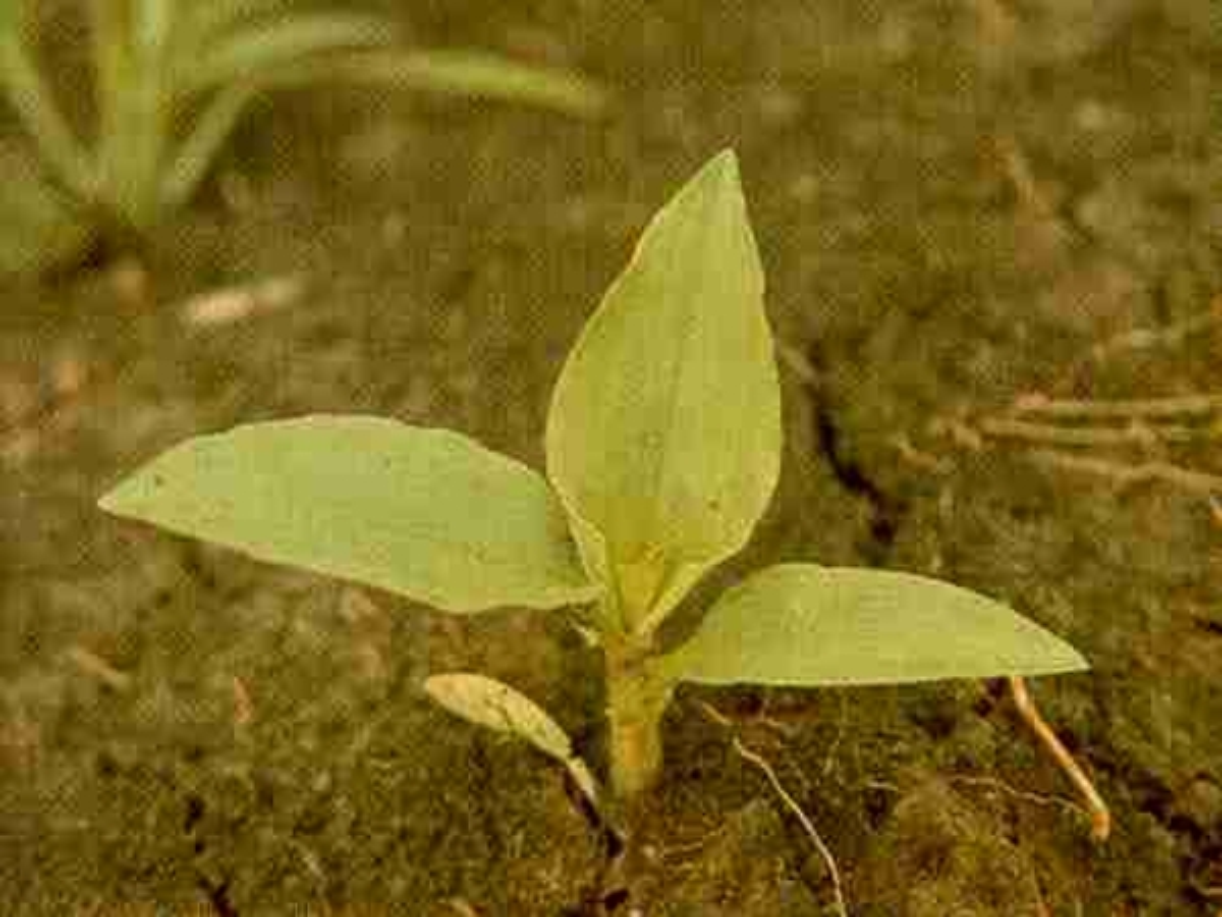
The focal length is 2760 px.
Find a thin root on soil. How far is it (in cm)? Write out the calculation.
Location: (1062, 759)
Edge pixels: (1011, 677), (1111, 832)
Apparent span = √((1111 - 1011)² + (832 - 677)²) = 184 px
Real span ≈ 1.2 cm
Distance from the camera = focal length · real span / apparent span = 2760 · 1.2 / 184 = 18.0 cm
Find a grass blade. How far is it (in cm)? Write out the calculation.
Location: (479, 78)
Edge pixels: (337, 62), (607, 96)
Apparent span = √((607 - 337)² + (96 - 62)²) = 272 px
Real span ≈ 2.5 cm
Distance from the camera = focal length · real span / apparent span = 2760 · 2.5 / 272 = 25.4 cm
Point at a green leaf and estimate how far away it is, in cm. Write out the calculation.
Location: (369, 510)
Edge pixels: (141, 469), (573, 547)
Apparent span = √((573 - 141)² + (547 - 469)²) = 439 px
Real span ≈ 2.6 cm
Distance from the camera = focal length · real span / apparent span = 2760 · 2.6 / 439 = 16.3 cm
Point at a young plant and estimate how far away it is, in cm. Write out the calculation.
Location: (599, 512)
Edge pixels: (119, 488), (1080, 659)
Apparent span = √((1080 - 119)² + (659 - 488)²) = 976 px
Real span ≈ 5.9 cm
Distance from the camera = focal length · real span / apparent span = 2760 · 5.9 / 976 = 16.7 cm
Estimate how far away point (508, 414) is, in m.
0.216
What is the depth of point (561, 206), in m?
0.240
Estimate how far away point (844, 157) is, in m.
0.238
